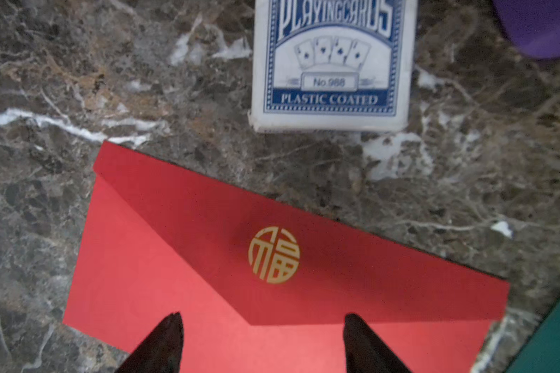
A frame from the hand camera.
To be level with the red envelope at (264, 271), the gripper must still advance 2.8 centimeters.
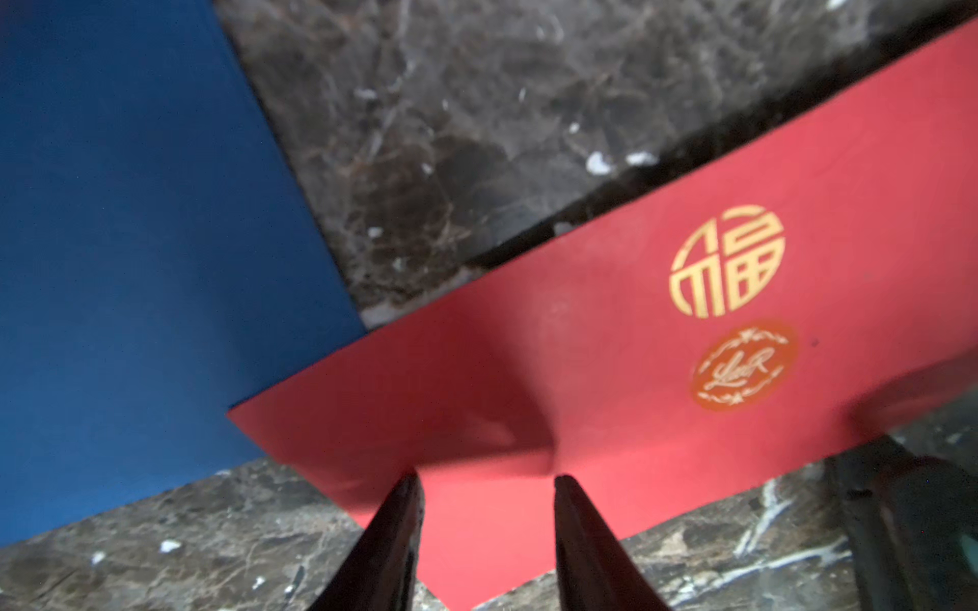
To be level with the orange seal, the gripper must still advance 1.1 centimeters.
